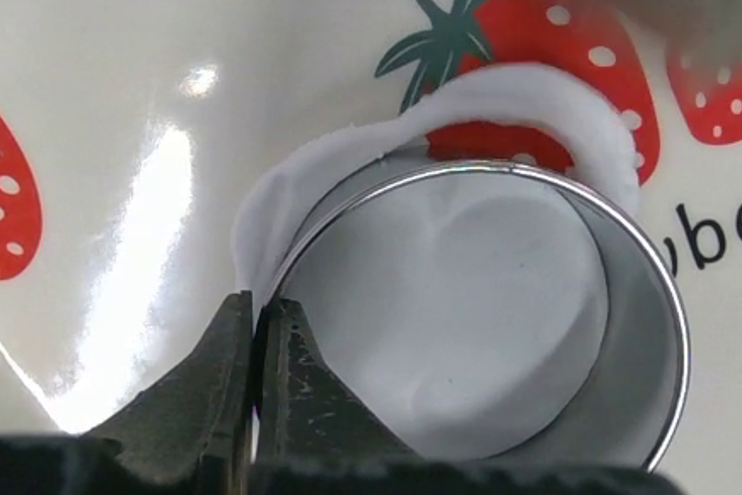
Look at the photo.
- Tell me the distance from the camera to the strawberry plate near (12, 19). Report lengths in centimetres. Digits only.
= 15.5
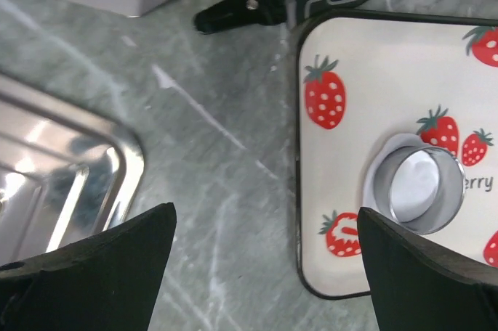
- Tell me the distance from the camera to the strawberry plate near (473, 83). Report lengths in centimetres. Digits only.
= 31.9
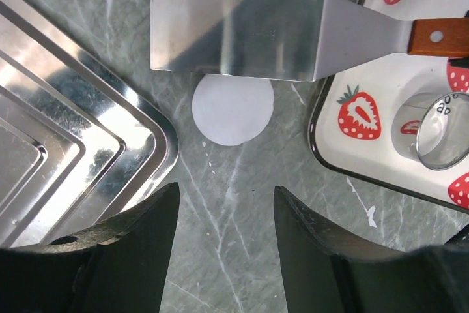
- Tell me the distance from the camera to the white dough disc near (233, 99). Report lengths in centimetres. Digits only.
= 25.8
